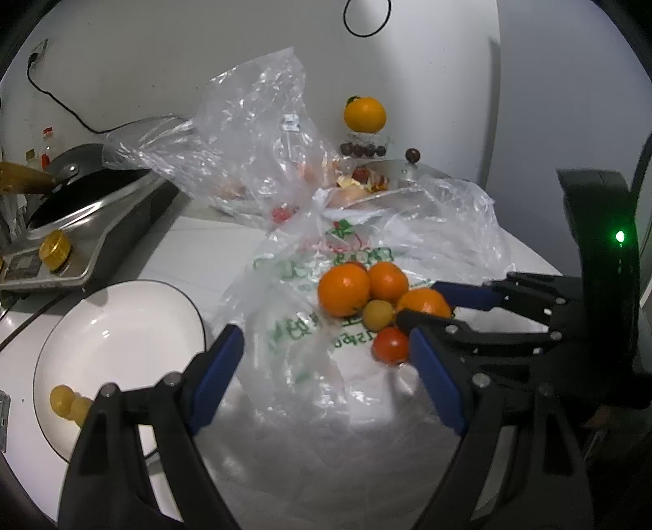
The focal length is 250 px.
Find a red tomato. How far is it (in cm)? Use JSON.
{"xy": [390, 343], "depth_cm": 16.3}
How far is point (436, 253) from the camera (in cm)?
28.1
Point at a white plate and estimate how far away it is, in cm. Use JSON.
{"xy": [130, 334], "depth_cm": 16.5}
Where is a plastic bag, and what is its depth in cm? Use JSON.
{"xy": [252, 155], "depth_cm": 30.8}
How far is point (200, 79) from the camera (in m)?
0.425
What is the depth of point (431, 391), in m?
0.082
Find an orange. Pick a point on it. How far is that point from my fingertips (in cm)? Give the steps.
Where the fingertips would meet: at (323, 328), depth ≈ 13.1 cm
Orange: at (342, 289), depth ≈ 19.0 cm
Ahead = object depth - fingertip depth = 19.0 - 13.1 = 5.9 cm
Right of the fingertips ≈ 1.5 cm
Down from the fingertips ≈ -1.5 cm
Distance = √(ahead² + right² + down²) = √(5.9² + 1.5² + (-1.5)²) = 6.3 cm
